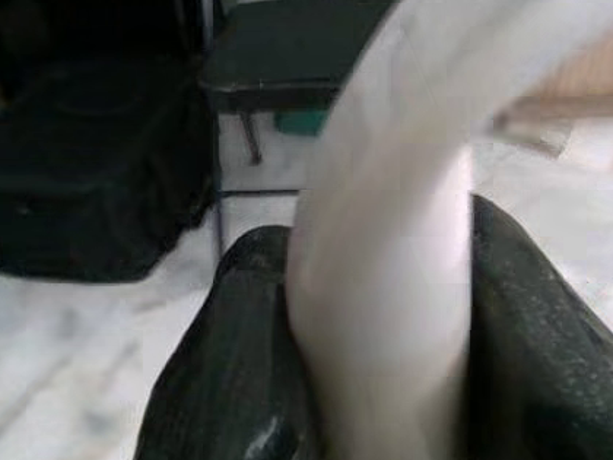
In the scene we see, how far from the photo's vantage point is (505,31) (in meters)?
0.081

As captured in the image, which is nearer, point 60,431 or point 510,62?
point 510,62

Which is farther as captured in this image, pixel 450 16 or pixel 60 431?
pixel 60 431

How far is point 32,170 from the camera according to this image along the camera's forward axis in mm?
927

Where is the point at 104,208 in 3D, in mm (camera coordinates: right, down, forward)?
(-316, -34, 921)

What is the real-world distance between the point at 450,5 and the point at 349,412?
59 millimetres

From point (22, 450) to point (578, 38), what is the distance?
93.5 centimetres

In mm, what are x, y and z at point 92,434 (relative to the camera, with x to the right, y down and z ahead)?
(-309, 295, 838)

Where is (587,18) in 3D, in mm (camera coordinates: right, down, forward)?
(37, -28, 79)

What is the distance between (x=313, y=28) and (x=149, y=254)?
47.4cm

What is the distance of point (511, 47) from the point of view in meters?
0.083

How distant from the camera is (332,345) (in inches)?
2.52

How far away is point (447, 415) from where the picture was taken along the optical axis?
0.068 m

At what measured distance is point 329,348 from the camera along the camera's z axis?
64 millimetres

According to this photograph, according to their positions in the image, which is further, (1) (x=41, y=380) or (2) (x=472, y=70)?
(1) (x=41, y=380)

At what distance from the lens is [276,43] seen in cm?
88.0

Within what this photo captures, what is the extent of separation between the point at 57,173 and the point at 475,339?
94.5 cm

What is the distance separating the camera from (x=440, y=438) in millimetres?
69

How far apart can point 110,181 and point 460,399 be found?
2.944ft

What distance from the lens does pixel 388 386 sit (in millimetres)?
63
